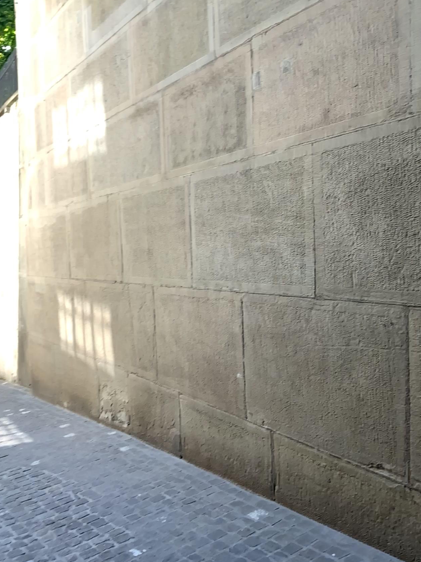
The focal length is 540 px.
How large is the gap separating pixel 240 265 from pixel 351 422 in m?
1.29

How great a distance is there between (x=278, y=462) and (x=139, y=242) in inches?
94.7

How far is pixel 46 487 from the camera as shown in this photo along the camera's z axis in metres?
4.30

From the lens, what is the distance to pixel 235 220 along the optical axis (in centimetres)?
372

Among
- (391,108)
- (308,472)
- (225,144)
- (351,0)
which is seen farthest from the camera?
(225,144)

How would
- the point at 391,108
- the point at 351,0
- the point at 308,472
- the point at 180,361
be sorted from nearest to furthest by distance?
1. the point at 391,108
2. the point at 351,0
3. the point at 308,472
4. the point at 180,361

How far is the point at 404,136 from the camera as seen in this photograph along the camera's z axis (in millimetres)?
2543

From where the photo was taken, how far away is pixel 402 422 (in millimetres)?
2660

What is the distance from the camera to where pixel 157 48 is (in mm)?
4556

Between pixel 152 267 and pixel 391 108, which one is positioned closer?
pixel 391 108

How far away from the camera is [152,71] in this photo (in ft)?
15.3

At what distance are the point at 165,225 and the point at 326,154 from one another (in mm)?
1913

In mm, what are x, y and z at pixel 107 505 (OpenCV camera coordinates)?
(-728, 1579, 3819)

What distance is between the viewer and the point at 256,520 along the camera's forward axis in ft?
10.8

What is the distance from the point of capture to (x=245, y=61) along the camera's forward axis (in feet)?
11.6

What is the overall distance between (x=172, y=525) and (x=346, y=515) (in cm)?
109

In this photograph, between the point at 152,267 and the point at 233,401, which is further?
the point at 152,267

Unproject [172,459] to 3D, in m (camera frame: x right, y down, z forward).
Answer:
(-0.32, 1.51, 4.57)

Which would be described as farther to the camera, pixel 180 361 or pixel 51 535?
pixel 180 361

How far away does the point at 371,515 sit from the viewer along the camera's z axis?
113 inches

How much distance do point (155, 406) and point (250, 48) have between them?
10.3 feet

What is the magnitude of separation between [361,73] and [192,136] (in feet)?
5.48

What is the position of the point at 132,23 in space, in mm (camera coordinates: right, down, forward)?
(-720, -2375, 4975)
